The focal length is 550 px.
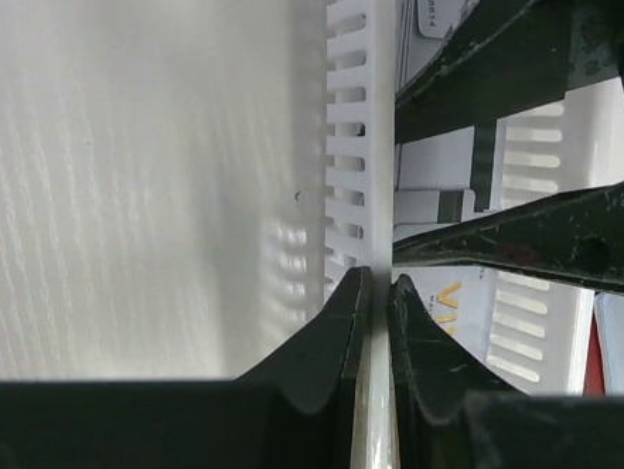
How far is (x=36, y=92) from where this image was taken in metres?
0.15

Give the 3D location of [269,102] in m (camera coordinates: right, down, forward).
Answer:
(-0.013, -0.042, 0.176)

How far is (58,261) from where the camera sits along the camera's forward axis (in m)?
0.16

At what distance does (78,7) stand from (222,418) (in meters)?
0.15

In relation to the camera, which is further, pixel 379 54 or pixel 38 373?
pixel 38 373

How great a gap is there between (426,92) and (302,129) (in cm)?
4.9

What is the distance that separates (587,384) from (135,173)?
0.23 meters

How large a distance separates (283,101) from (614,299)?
19.1cm

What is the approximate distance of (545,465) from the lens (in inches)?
1.18

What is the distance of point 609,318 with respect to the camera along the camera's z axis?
0.26 meters

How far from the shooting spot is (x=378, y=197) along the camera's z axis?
13.6 cm

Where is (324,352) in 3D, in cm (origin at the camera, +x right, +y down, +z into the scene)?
(0.2, 1.9, 9.1)

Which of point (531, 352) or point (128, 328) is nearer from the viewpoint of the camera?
point (128, 328)

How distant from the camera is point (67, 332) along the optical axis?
0.17 m

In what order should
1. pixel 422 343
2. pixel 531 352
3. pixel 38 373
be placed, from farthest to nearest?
pixel 531 352 → pixel 38 373 → pixel 422 343

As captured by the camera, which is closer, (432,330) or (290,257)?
(432,330)

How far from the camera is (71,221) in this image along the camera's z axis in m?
0.16

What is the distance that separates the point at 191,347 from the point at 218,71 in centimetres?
8.6

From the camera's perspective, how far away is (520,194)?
213mm

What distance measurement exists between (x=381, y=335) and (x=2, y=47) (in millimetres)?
121

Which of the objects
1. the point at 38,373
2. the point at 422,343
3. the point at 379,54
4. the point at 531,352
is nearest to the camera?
the point at 422,343

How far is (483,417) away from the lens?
0.03 metres

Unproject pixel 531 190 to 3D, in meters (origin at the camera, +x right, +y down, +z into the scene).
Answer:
(0.087, -0.017, 0.211)
